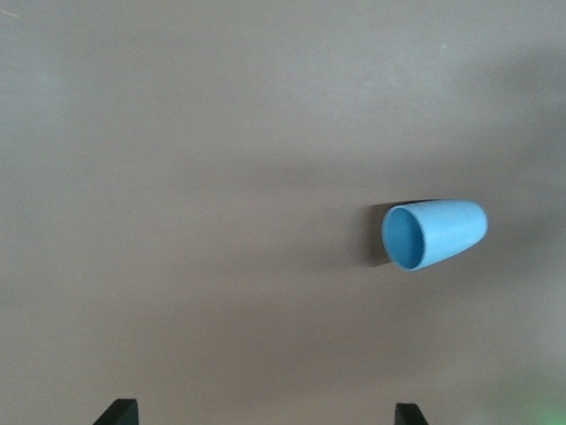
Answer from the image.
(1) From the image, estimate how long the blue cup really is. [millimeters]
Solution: 123
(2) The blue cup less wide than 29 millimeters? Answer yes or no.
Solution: No.
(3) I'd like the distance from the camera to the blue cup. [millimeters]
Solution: 472
